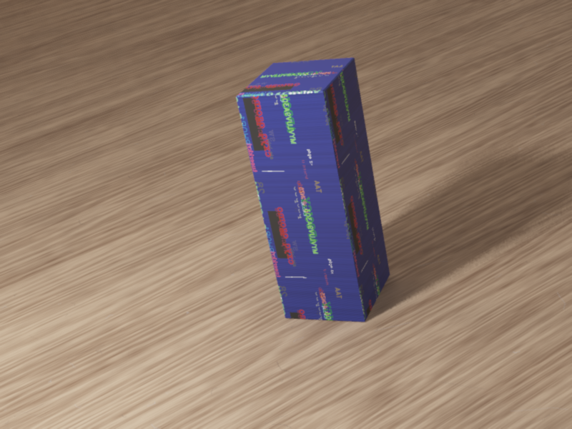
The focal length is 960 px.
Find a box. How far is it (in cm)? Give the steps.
Position in the image: (316, 187)
Edge pixels: (292, 61), (335, 320)
Span in the image = sqrt((335 - 292)^2 + (320 - 61)^2) = 263 px
Real span: about 20.5 cm
Distance from the camera = focal length * real span / span in the image = 960 * 20.5 / 263 = 74.8 cm
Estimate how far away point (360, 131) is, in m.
0.738
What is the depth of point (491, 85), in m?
1.173
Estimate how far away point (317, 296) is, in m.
0.754
